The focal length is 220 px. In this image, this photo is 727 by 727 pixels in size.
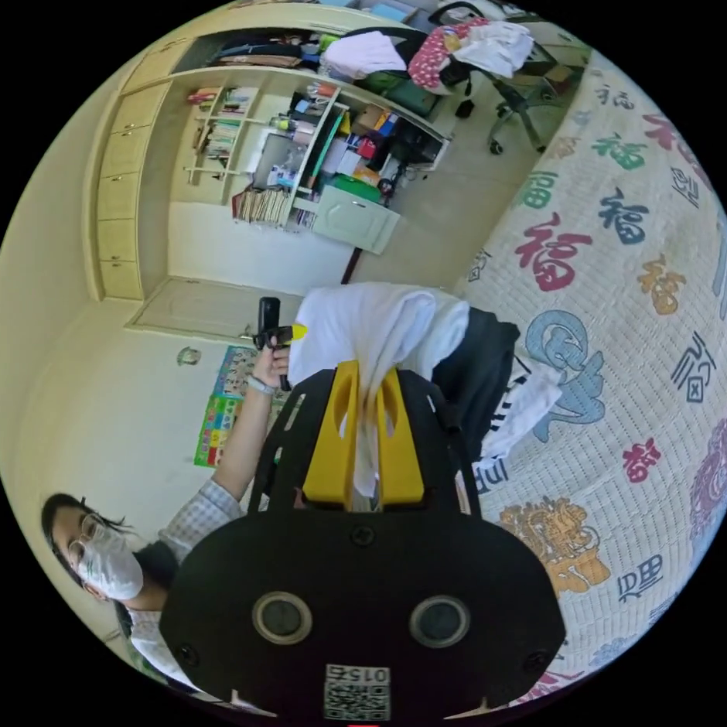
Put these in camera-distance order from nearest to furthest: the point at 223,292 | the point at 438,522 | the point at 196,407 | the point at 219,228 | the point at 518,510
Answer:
the point at 438,522
the point at 518,510
the point at 196,407
the point at 219,228
the point at 223,292

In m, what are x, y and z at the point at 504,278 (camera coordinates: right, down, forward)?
(0.242, -0.148, 0.314)

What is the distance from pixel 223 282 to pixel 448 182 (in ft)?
8.946

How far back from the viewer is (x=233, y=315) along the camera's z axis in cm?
211.5

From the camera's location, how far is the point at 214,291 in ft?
7.373

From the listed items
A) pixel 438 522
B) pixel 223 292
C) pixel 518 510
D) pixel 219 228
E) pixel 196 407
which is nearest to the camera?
pixel 438 522

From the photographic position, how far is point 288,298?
2783 millimetres

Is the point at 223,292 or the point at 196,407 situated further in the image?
the point at 223,292

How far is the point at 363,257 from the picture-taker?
239.9cm

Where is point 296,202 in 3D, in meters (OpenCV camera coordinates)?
(-0.578, -1.400, 1.551)

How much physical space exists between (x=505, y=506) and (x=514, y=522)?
2.9 cm

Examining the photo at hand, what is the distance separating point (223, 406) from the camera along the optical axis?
1388 millimetres

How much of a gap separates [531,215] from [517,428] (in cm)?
35.2

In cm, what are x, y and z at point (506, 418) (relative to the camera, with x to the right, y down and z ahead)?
(19.2, 7.3, 24.9)

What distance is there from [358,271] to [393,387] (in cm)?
263.3

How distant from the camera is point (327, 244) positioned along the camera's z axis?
2.330 m

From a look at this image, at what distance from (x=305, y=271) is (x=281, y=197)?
3.697 feet

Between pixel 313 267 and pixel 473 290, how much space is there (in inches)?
99.72

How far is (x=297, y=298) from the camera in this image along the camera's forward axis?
9.383 ft

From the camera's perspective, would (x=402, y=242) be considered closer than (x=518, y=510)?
No

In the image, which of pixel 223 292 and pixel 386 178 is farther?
pixel 223 292

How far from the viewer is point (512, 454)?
9.74 inches

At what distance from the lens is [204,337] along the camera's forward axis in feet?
5.746
